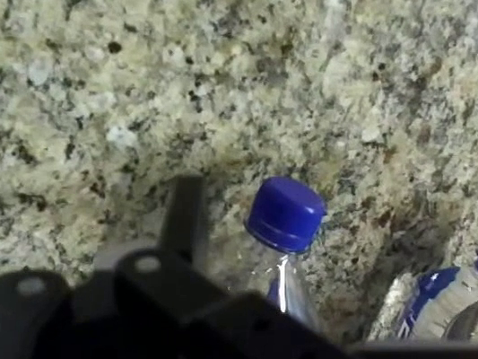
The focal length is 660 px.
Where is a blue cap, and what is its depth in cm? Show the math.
Position in the image: (287, 211)
Opposite edges: (269, 246), (300, 183)
Span in the image = √((300 - 269)² + (246 - 183)²) = 70 px
Physical span ≈ 3.1 cm
Distance from the camera = focal length · physical span / span in the image = 660 · 3.1 / 70 = 29.2 cm
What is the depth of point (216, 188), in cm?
31.3
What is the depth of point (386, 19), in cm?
30.6
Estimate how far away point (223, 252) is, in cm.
32.9
